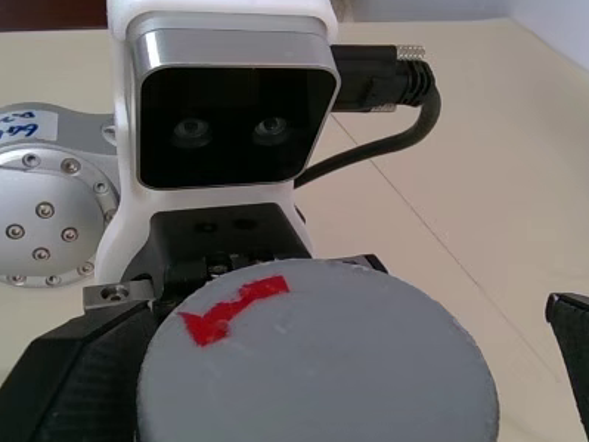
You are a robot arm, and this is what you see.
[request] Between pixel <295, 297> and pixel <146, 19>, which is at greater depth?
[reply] pixel <146, 19>
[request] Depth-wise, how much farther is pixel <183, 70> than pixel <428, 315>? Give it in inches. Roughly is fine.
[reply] 1
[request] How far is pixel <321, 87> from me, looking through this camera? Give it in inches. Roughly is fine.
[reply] 5
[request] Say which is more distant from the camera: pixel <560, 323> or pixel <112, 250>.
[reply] pixel <112, 250>
